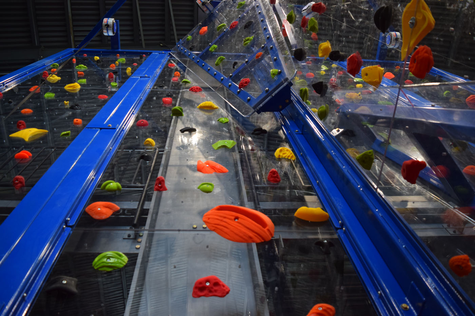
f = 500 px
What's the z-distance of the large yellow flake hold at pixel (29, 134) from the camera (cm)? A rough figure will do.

approximately 272 cm

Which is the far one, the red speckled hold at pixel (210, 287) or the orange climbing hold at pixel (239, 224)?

the orange climbing hold

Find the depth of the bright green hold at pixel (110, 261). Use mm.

approximately 1785 mm

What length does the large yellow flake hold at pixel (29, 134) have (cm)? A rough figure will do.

approximately 21 cm

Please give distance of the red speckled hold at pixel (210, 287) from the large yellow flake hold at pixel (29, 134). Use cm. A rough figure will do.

approximately 157 cm

